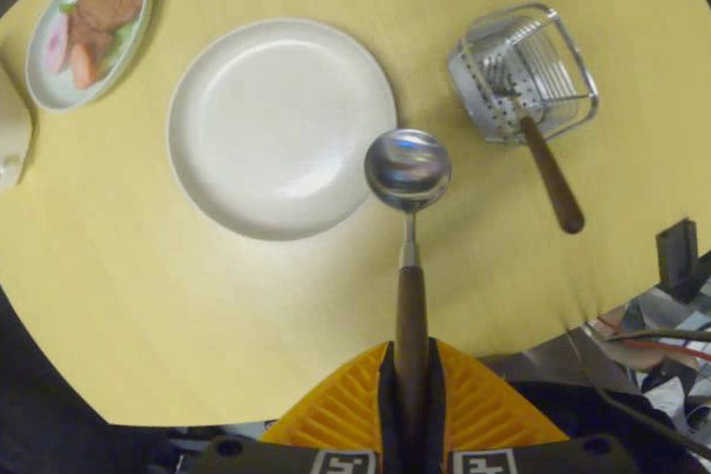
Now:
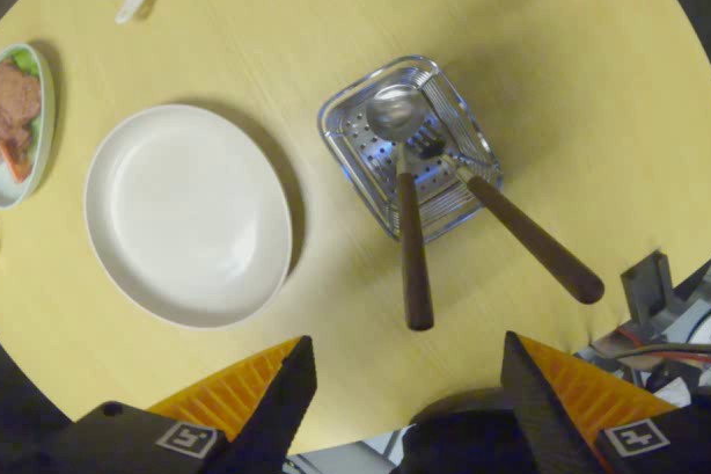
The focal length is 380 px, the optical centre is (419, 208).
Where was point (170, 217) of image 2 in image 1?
[260, 127]
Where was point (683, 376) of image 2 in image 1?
[680, 376]
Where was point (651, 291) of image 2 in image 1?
[680, 256]
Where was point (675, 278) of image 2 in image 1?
[700, 248]
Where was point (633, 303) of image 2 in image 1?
[664, 264]
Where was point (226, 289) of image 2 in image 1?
[302, 204]
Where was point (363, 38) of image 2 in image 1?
[468, 0]
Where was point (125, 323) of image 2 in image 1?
[169, 241]
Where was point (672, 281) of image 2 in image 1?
[698, 249]
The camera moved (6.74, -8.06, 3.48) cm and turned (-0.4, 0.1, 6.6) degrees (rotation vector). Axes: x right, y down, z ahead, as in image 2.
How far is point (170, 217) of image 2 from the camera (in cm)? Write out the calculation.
Same point in image 1: (260, 127)
Lens distortion: too large to triangulate
Depth by eye: about 29.3 cm
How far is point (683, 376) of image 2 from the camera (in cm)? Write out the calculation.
Same point in image 1: (680, 376)
Lens distortion: too large to triangulate
Depth by eye: about 76.8 cm
